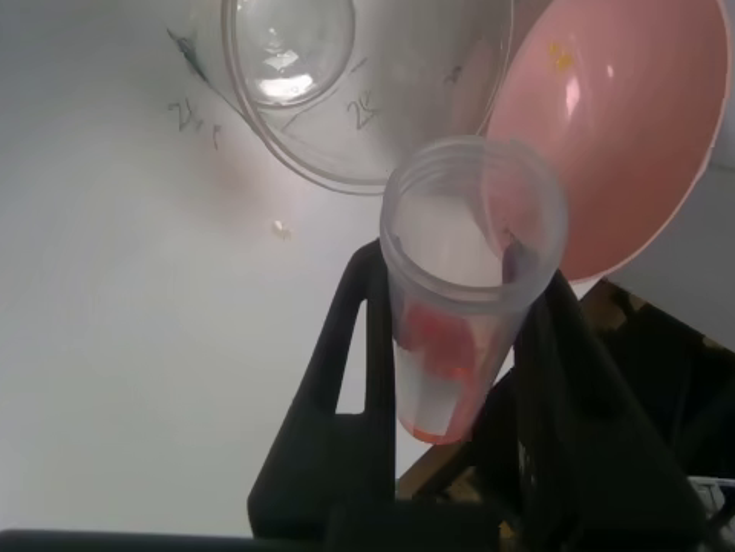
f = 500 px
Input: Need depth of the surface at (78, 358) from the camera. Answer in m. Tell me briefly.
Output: Its depth is about 0.241 m.
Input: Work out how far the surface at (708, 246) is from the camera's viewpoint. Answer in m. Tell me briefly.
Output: It's about 0.496 m away.
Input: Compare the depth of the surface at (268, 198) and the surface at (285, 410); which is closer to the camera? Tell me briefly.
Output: It looks like the surface at (268, 198) is nearer.
